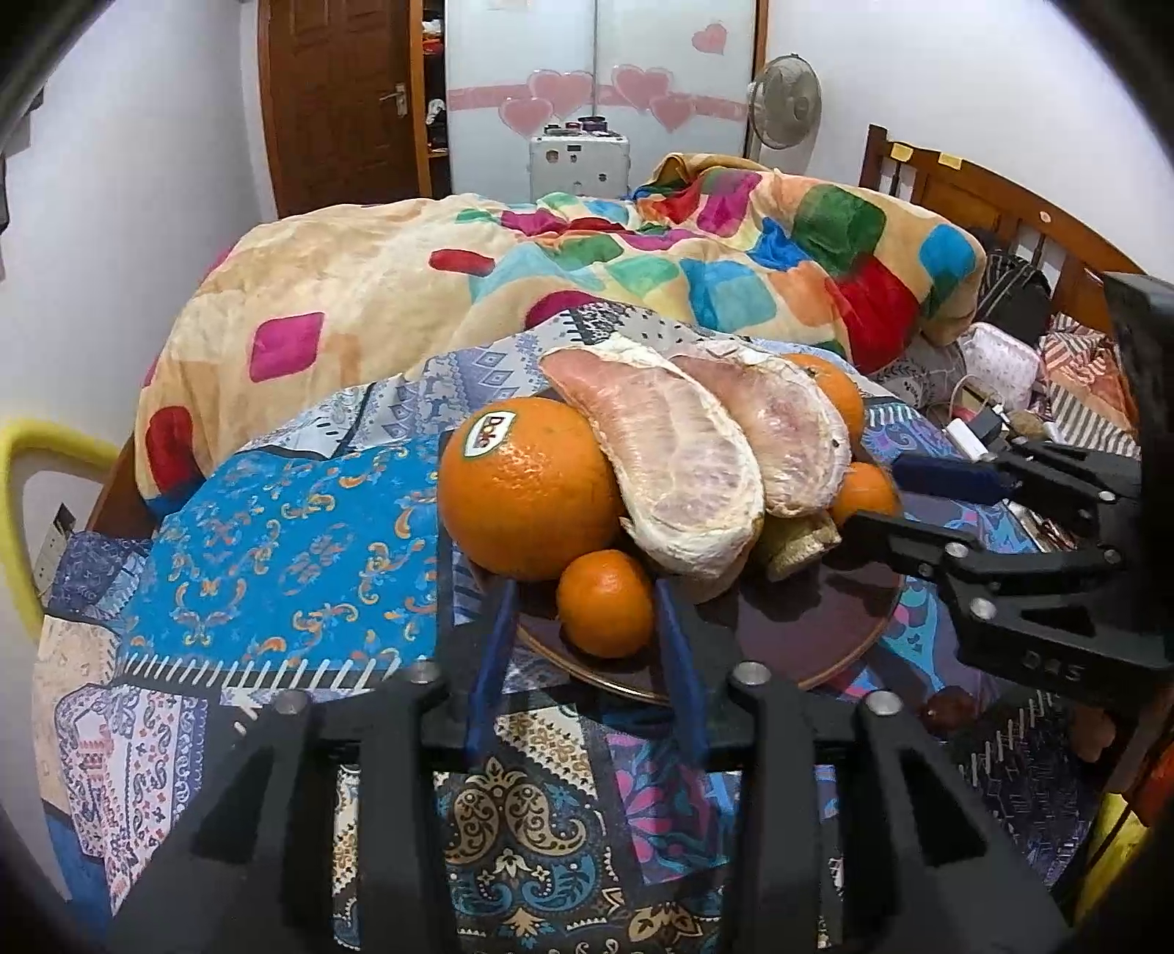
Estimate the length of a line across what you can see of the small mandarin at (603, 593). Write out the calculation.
Physical span ≈ 3.3 cm
Edge pixels: (600, 550), (610, 659)
Apparent span = √((610 - 600)² + (659 - 550)²) = 109 px
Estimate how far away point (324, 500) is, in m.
0.198
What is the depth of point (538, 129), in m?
1.462
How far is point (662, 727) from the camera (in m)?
0.130
